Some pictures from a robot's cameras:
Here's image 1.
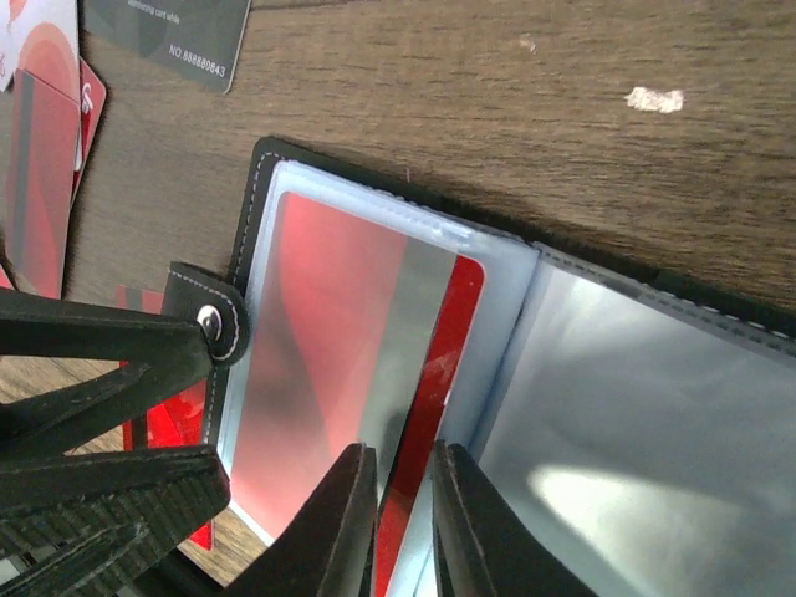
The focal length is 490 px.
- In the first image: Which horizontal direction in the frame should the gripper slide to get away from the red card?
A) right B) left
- A
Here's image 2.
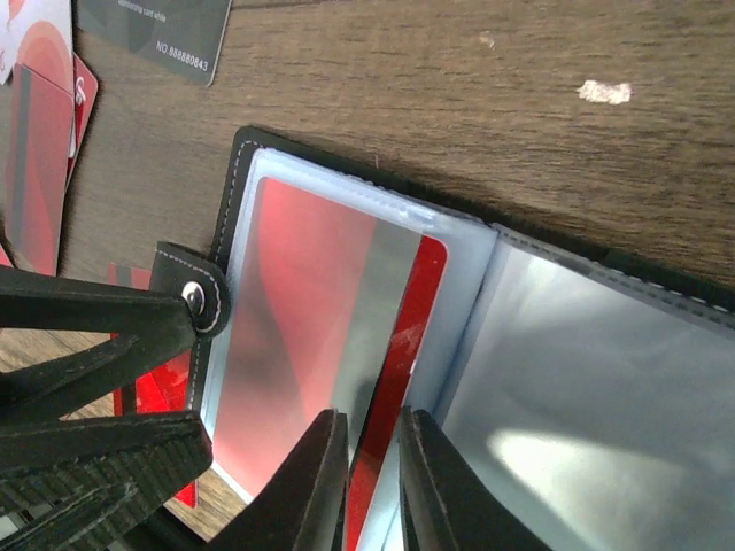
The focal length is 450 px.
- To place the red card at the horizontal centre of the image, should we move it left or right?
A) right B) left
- A
